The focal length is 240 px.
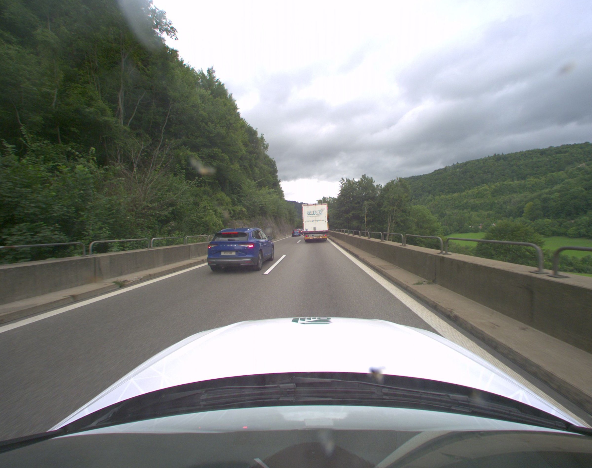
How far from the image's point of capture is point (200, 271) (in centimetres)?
741

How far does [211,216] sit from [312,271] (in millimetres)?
17174

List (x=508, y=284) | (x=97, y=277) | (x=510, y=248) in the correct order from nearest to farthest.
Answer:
(x=508, y=284) < (x=97, y=277) < (x=510, y=248)

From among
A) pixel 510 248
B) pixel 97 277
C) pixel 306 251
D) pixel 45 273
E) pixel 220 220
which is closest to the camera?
pixel 45 273

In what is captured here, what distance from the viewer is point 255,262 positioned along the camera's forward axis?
8.44 meters

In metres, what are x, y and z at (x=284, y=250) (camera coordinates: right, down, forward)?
(-0.77, 1.13, 17.22)

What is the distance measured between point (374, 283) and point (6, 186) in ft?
40.8

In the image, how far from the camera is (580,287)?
2.44 meters

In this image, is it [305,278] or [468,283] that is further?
[305,278]

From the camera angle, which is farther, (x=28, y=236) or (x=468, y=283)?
(x=28, y=236)

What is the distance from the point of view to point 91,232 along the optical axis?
11237mm

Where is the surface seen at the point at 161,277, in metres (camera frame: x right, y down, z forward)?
(-4.37, 1.40, 8.06)

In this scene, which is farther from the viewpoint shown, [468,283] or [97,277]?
[97,277]

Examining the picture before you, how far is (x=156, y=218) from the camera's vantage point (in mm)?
16844

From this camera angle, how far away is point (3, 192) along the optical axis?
8.62m

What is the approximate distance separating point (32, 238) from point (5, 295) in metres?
5.44

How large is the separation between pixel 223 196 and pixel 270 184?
128ft

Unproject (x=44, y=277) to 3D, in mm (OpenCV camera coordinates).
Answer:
(-5575, 948, 5658)

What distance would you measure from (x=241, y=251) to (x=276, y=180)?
6713 cm

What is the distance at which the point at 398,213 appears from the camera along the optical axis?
6828 centimetres

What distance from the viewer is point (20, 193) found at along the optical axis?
8.59 m

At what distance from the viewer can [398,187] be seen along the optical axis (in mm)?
71850

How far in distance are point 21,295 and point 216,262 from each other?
3.88 metres
